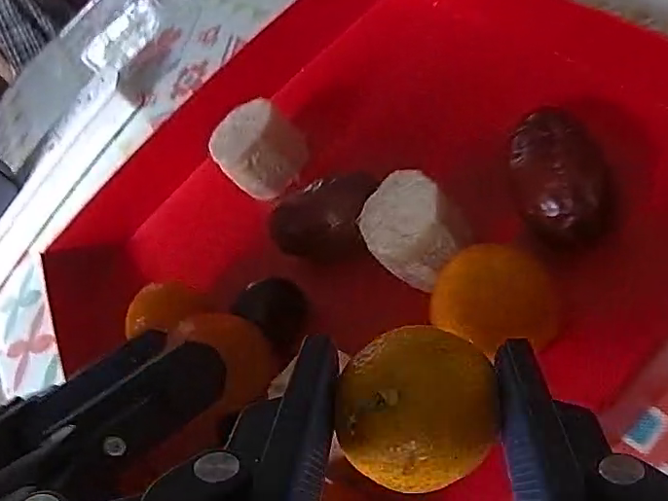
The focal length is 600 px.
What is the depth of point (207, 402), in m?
0.140
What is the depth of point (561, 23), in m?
0.208
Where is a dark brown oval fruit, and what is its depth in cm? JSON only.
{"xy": [562, 183], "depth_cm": 16.6}
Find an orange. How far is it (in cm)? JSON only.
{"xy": [416, 411], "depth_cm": 10.1}
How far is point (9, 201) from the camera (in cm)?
32.6
